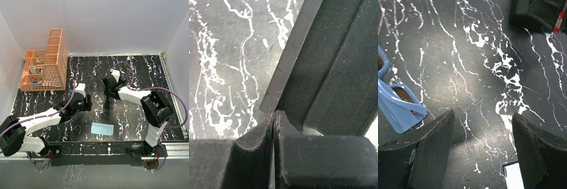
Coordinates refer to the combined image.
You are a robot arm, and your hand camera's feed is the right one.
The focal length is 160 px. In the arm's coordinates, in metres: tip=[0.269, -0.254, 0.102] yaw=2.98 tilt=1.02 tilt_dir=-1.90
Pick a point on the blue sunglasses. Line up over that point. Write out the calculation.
Blue sunglasses: pixel (390, 100)
Where the gripper would land: (467, 115)
Error right in the image ~ -0.098 m
Error up in the image ~ 0.016 m
Image right, in the arm's axes = (cos(yaw), sin(yaw)) = (cos(2.98), sin(2.98)) = (-0.987, 0.161)
Image up, in the arm's axes = (-sin(yaw), cos(yaw)) = (-0.161, -0.987)
Move = error right * image right + error up * image up = -0.098 * (-0.987, 0.161) + 0.016 * (-0.161, -0.987) = (0.094, -0.032) m
Goal = tip + move = (0.269, -0.254) + (0.094, -0.032) = (0.363, -0.286) m
Length of the move = sqrt(0.094**2 + (-0.032)**2) = 0.099 m
Lined up to begin with (within 0.02 m)? 0.099 >= 0.02, so no
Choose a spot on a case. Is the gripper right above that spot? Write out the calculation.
Case: pixel (530, 13)
Where the gripper would land: (467, 115)
Error right in the image ~ 0.080 m
Error up in the image ~ 0.147 m
Image right, in the arm's axes = (cos(yaw), sin(yaw)) = (cos(2.98), sin(2.98)) = (-0.987, 0.161)
Image up, in the arm's axes = (-sin(yaw), cos(yaw)) = (-0.161, -0.987)
Move = error right * image right + error up * image up = 0.080 * (-0.987, 0.161) + 0.147 * (-0.161, -0.987) = (-0.103, -0.132) m
Goal = tip + move = (0.269, -0.254) + (-0.103, -0.132) = (0.166, -0.386) m
Length of the move = sqrt((-0.103)**2 + (-0.132)**2) = 0.167 m
Lined up (within 0.02 m)? 0.167 >= 0.02, so no
